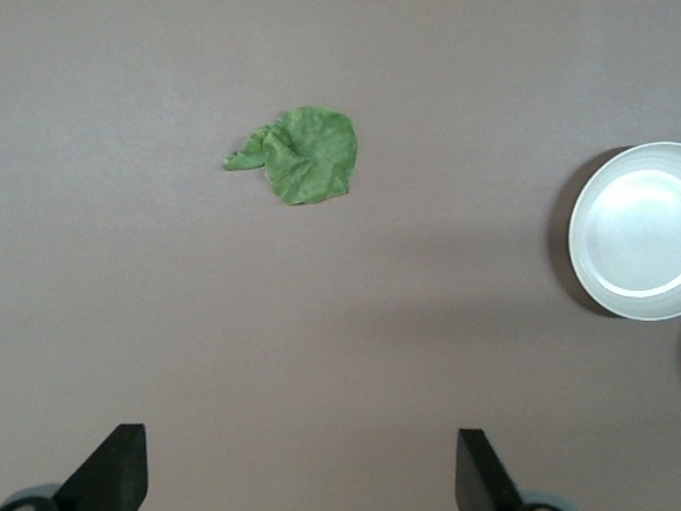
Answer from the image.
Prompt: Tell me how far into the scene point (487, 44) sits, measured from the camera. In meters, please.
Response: 0.571 m

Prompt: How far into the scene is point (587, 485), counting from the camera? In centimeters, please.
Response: 64.1 cm

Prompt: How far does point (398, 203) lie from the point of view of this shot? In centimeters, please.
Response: 58.9 cm

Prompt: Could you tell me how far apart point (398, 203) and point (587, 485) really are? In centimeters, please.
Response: 41.8 cm

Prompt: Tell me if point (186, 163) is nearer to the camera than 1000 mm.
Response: Yes

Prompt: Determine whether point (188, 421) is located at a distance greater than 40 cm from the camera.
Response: Yes

